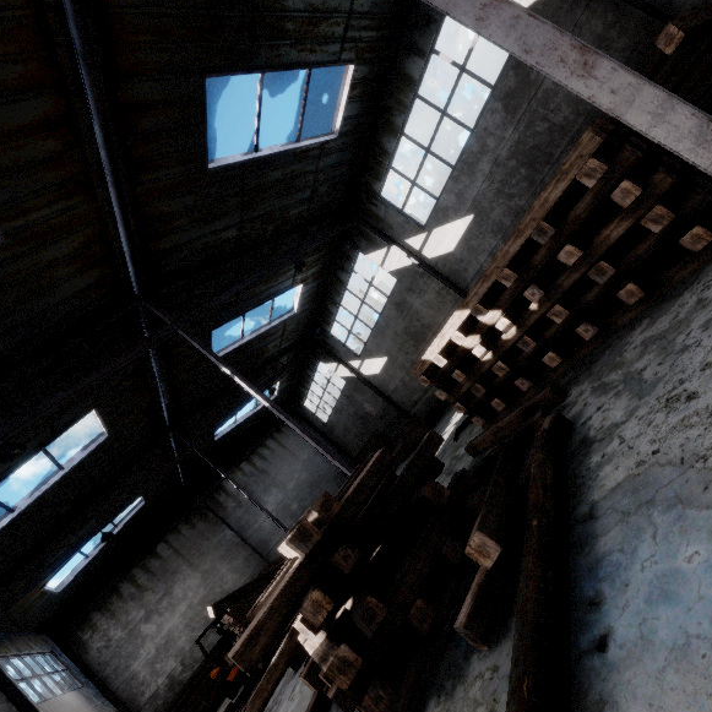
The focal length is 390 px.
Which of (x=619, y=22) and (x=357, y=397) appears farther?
(x=357, y=397)

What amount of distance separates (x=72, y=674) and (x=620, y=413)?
22986mm

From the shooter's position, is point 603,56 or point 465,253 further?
point 465,253

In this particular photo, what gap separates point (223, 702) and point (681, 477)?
66.4 feet

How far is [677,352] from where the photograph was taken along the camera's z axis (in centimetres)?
369

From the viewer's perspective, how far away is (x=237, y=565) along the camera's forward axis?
2130cm

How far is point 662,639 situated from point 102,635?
78.7 feet

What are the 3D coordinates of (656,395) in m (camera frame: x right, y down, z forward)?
(2.75, 0.36, 3.51)

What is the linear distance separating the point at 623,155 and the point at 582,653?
16.0 ft

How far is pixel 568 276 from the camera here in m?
5.49

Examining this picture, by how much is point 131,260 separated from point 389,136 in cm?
836

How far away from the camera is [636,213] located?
4.61m

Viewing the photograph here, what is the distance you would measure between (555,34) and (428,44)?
375 inches

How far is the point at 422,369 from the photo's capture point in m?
8.35

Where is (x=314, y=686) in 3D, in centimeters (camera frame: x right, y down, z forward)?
(-50, 399, 473)

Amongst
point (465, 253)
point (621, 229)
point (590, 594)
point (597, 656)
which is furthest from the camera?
point (465, 253)

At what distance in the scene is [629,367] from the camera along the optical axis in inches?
172

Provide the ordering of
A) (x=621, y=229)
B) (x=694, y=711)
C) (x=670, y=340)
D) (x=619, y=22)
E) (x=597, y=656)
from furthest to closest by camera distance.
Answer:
(x=619, y=22) > (x=621, y=229) > (x=670, y=340) > (x=597, y=656) > (x=694, y=711)

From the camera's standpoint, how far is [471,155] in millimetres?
11172

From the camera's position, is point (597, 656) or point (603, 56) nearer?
point (597, 656)

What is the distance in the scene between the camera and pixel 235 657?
11.5ft

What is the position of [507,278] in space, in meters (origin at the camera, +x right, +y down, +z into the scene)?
(2.27, -1.15, 5.78)

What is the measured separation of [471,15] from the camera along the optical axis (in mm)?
2992
